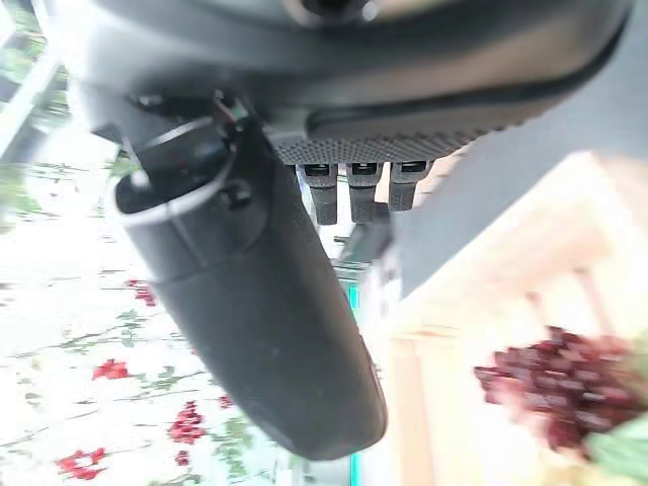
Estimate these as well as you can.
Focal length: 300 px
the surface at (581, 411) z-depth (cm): 26
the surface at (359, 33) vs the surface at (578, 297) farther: surface at (578, 297)
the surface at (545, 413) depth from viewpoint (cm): 28
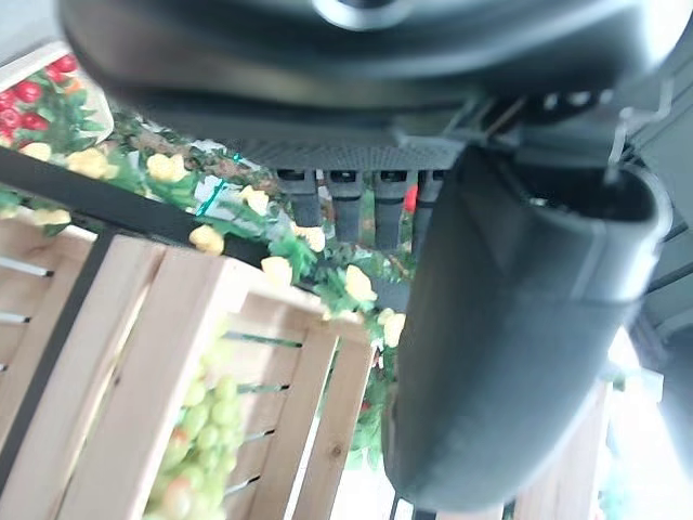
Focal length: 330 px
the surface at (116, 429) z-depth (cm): 22
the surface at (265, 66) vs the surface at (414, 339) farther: surface at (414, 339)
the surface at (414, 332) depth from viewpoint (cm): 7
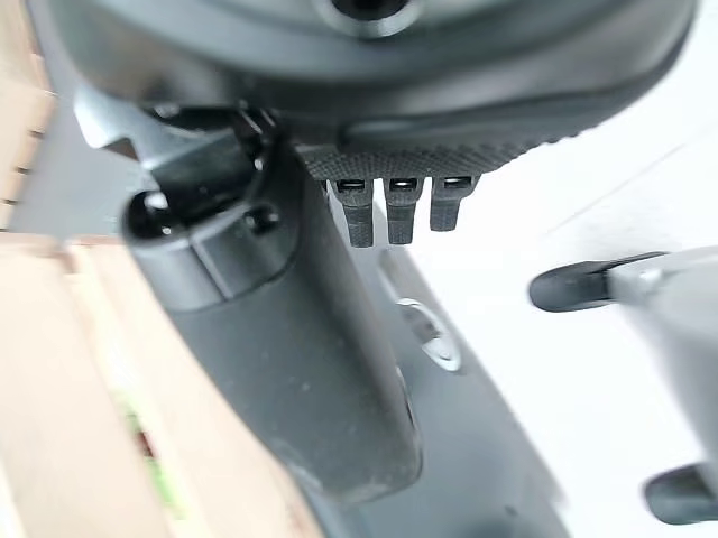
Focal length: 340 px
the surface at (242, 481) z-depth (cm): 23
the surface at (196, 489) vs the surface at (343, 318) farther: surface at (196, 489)
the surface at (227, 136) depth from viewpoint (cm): 5
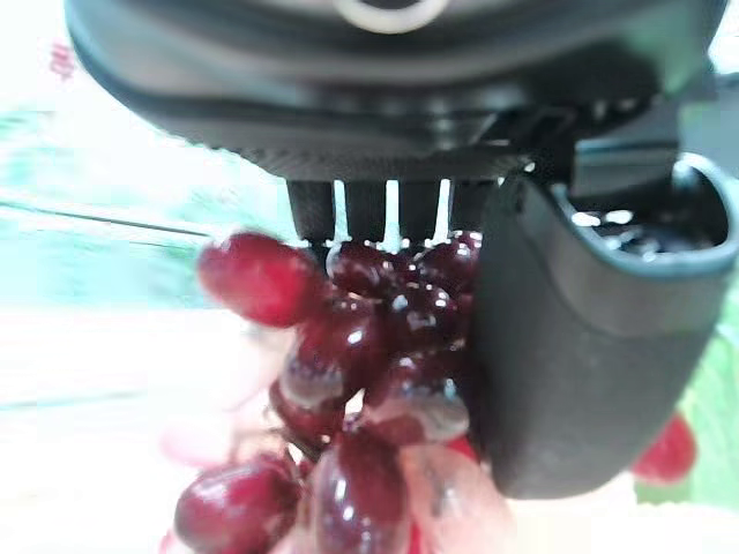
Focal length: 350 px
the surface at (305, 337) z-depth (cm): 9
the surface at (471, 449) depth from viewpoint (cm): 8
